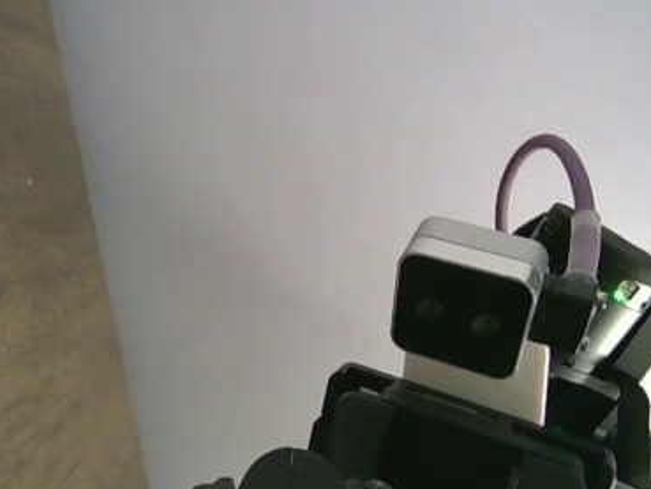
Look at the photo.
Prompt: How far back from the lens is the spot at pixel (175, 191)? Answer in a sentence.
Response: From the viewpoint of this photo, the spot at pixel (175, 191) is 73.7 cm away.

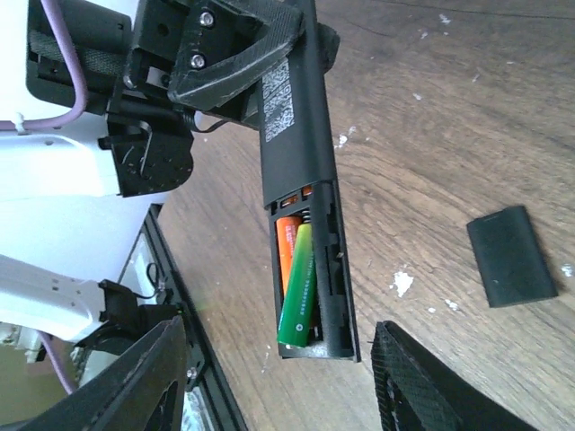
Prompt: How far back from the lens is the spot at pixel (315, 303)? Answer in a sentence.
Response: From the viewpoint of this photo, the spot at pixel (315, 303) is 12.0 cm away.

